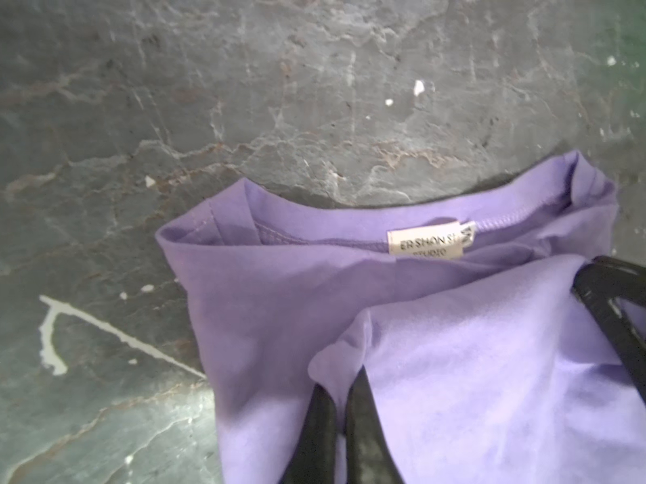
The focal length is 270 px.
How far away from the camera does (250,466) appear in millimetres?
103

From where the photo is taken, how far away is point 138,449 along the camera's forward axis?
108 millimetres

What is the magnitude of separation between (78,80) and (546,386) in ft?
0.726

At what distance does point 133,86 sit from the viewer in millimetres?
91

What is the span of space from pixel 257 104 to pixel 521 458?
0.192 m

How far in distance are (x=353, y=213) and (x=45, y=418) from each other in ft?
0.408

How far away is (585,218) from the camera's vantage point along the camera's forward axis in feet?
0.440

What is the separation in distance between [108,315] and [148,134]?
59 millimetres

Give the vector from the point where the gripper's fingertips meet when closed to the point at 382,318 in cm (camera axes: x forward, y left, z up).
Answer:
(1.1, -1.8, 1.9)

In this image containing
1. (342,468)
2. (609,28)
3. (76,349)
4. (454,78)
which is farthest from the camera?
(609,28)

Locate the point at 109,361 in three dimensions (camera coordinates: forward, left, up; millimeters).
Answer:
(101, 73, -38)

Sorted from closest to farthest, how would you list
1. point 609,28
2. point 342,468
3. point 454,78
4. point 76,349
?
point 342,468 < point 76,349 < point 454,78 < point 609,28

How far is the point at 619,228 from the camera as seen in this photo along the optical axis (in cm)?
16.8

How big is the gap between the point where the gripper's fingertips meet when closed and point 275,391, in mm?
24

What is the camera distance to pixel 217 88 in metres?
0.097

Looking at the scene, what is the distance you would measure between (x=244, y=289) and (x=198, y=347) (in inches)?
0.98

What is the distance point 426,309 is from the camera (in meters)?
0.110

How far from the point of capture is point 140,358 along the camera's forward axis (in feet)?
0.340

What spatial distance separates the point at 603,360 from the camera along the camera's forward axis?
0.418ft

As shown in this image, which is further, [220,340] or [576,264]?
[576,264]

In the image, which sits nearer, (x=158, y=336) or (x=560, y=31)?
(x=158, y=336)

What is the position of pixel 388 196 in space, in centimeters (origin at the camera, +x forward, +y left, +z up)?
(12.0, -3.0, 1.9)

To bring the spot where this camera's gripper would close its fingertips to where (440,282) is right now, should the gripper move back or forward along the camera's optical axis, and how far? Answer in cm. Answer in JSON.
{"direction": "forward", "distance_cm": 2.8}

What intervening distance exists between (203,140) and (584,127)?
0.675 ft

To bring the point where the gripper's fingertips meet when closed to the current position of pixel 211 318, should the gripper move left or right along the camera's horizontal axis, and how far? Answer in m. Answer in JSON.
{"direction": "left", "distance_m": 0.046}

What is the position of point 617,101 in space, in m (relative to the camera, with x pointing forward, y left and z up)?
(0.153, -0.185, 0.083)

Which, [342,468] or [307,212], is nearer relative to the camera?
[342,468]
